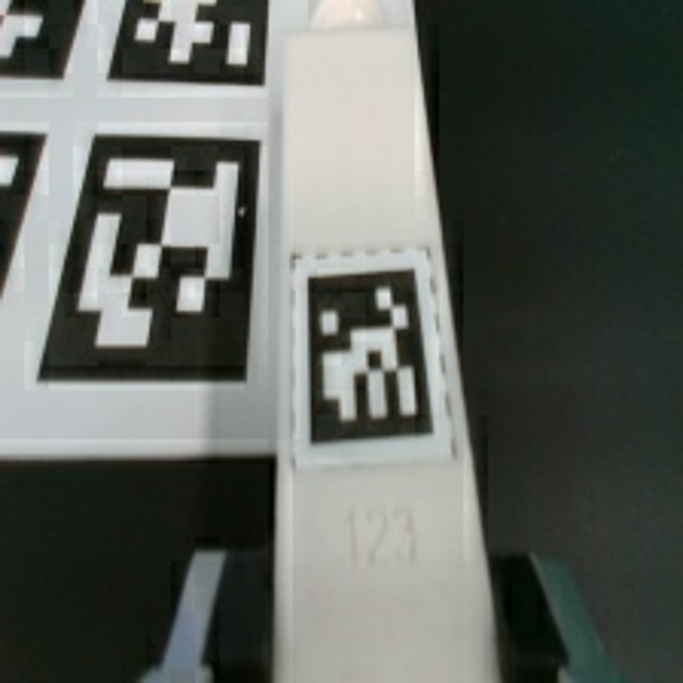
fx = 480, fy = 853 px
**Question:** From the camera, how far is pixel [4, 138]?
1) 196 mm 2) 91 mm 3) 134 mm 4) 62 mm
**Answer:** 3

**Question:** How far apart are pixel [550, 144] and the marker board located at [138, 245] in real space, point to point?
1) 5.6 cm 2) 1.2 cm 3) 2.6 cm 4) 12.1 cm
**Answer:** 4

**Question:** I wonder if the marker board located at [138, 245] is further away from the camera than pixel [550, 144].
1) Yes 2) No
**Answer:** 2

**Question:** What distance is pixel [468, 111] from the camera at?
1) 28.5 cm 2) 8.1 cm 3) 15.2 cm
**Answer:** 3

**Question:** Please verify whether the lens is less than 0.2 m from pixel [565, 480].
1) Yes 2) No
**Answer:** 1

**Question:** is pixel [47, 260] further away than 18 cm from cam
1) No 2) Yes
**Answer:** 1

